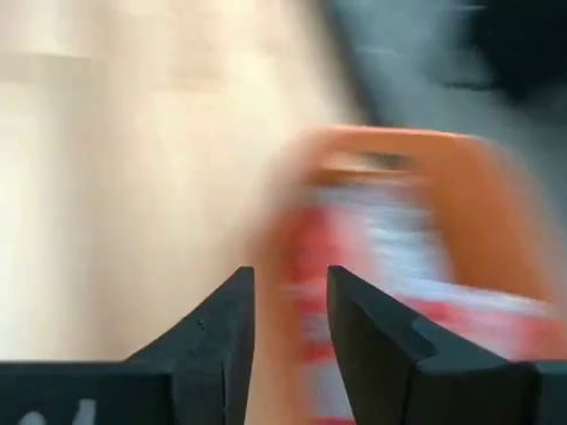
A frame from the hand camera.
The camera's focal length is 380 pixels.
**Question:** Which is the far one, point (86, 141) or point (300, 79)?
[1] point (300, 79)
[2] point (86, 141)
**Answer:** [1]

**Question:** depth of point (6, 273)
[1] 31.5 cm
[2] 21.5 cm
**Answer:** [2]

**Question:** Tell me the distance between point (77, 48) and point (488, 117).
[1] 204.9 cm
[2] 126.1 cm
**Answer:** [1]

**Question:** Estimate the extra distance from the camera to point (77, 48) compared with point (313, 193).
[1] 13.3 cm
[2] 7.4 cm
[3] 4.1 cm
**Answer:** [2]

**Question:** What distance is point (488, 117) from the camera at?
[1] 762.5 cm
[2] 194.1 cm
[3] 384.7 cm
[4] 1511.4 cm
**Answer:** [2]

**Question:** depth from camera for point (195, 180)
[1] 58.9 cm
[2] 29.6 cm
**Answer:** [2]

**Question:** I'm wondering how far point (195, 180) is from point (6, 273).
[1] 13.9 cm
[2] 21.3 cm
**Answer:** [1]

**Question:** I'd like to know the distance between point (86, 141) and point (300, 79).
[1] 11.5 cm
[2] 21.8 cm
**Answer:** [2]

